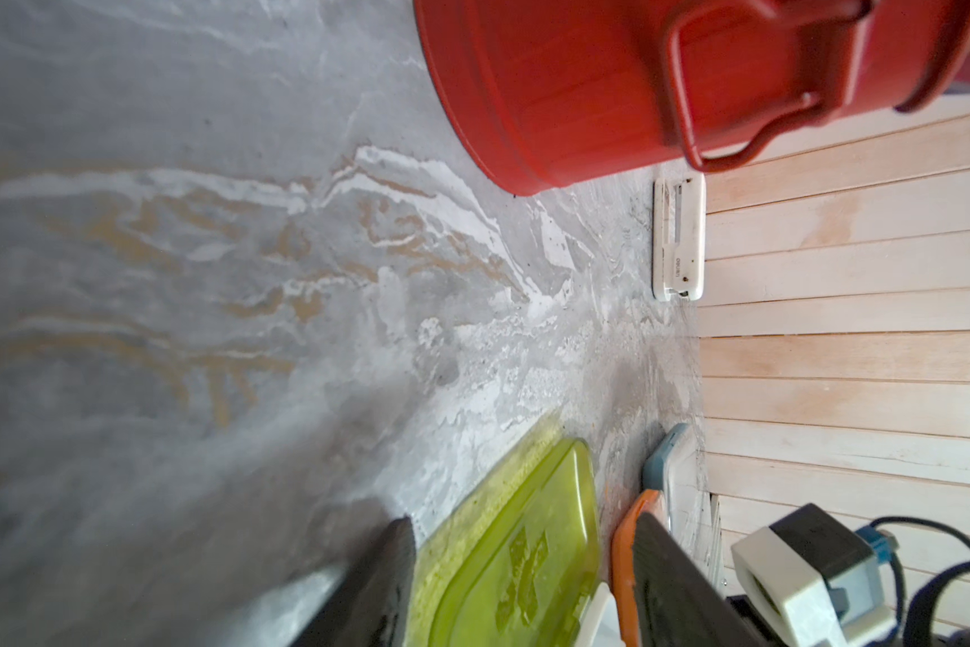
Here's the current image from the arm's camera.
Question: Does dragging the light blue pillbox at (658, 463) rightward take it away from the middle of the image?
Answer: Yes.

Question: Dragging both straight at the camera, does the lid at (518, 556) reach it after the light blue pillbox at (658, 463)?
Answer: No.

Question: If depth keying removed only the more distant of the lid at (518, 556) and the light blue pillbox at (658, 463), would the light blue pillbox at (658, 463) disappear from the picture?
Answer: Yes.

